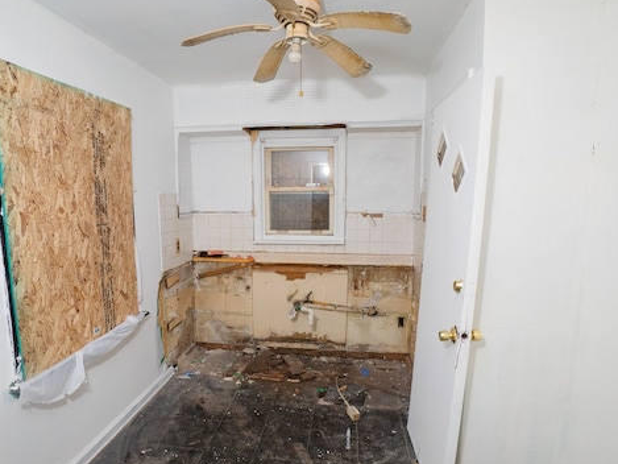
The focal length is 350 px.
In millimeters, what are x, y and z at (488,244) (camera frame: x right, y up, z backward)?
(783, -58, -1553)

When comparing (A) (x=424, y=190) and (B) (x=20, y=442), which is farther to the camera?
(A) (x=424, y=190)

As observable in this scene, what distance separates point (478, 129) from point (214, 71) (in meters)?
1.99

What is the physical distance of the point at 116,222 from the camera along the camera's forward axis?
2.10m

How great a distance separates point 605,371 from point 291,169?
8.57 feet

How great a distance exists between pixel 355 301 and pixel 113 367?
200 centimetres

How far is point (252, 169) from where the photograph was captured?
329 centimetres

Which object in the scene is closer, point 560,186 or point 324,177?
point 560,186

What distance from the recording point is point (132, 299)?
226cm

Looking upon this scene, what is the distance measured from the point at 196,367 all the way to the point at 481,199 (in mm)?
2655

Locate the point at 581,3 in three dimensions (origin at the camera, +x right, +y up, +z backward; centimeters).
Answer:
(108, 91, -145)

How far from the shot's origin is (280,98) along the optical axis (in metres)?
2.82

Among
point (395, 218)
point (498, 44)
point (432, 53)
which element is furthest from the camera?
point (395, 218)

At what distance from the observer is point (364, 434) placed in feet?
7.09

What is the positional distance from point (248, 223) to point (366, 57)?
69.5 inches

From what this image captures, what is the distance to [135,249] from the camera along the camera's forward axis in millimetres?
2294

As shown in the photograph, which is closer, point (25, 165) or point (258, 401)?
point (25, 165)

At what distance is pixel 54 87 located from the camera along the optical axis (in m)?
1.66

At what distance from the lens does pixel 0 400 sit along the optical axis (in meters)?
1.40

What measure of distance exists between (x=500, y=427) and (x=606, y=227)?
1002 mm

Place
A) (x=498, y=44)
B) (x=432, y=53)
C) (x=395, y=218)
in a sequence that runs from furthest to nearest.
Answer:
(x=395, y=218)
(x=432, y=53)
(x=498, y=44)

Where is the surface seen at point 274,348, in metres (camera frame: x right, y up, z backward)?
(-0.34, -1.13, -3.30)

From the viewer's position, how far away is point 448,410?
4.92 feet
